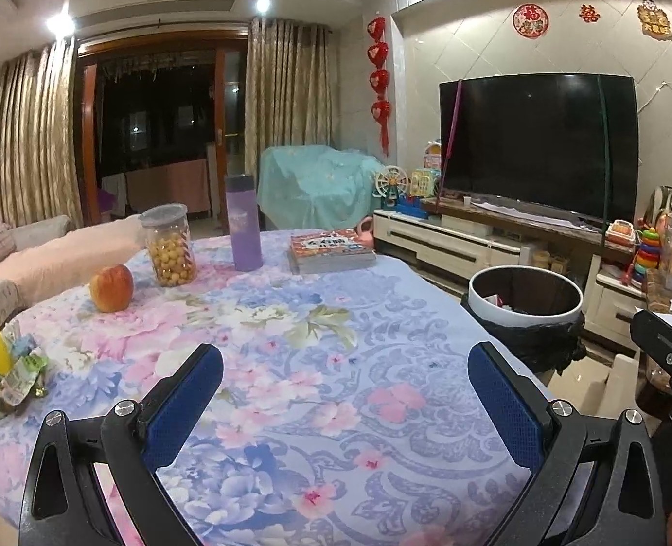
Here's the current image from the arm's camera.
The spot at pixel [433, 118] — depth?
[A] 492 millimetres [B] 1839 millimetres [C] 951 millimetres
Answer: [B] 1839 millimetres
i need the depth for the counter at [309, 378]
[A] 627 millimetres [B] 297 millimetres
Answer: [B] 297 millimetres
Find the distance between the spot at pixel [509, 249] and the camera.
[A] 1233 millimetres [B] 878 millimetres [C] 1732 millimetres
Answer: [A] 1233 millimetres
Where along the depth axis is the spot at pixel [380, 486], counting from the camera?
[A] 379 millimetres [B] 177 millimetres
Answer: [B] 177 millimetres
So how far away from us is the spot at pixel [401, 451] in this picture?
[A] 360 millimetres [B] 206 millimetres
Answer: [B] 206 millimetres
